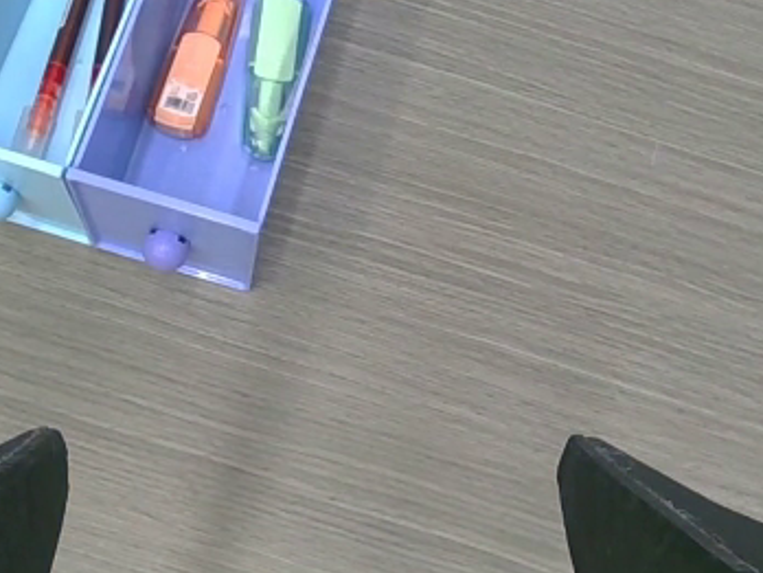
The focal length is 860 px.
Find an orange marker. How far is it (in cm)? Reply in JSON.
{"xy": [196, 69], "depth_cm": 39.5}
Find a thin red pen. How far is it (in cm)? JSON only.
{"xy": [64, 47], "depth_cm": 40.2}
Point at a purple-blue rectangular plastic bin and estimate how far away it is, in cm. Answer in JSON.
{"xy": [167, 200], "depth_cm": 31.8}
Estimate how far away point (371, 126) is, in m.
0.416
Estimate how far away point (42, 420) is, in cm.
37.0
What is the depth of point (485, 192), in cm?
41.2
